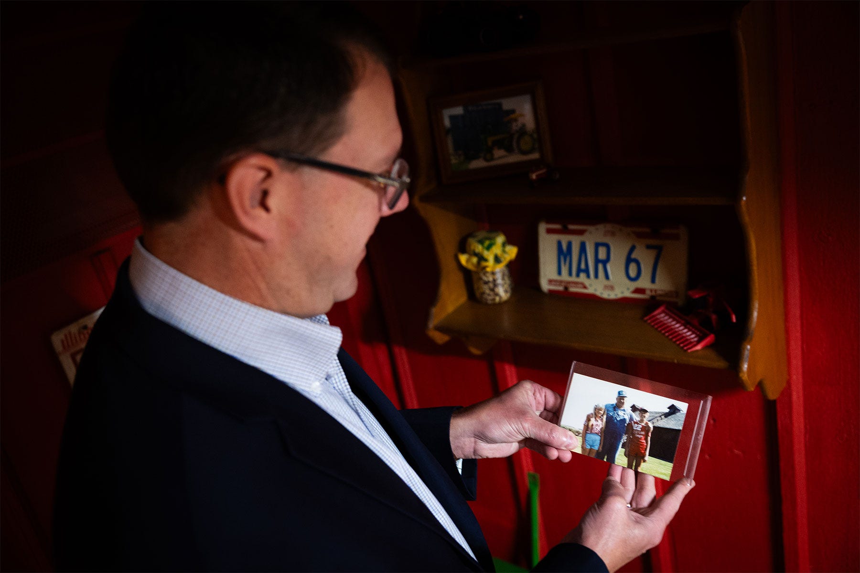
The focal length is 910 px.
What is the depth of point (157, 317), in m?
1.043
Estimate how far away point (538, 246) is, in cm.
173.5
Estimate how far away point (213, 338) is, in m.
1.038
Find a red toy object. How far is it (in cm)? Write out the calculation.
Position in the image: (679, 328)
Endpoints: (651, 313), (708, 344)
Span in pixels = √((708 - 651)² + (344 - 313)²) = 65 px
Physical span ≈ 11.0 cm
Depth = focal length × physical span / span in pixels = 910 × 11.0 / 65 = 154.0 cm
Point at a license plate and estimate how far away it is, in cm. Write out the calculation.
Position in the image: (613, 260)
Endpoints: (539, 255), (685, 265)
Span in pixels = √((685 - 539)² + (265 - 255)²) = 146 px
Physical span ≈ 26.5 cm
Depth = focal length × physical span / span in pixels = 910 × 26.5 / 146 = 165.2 cm
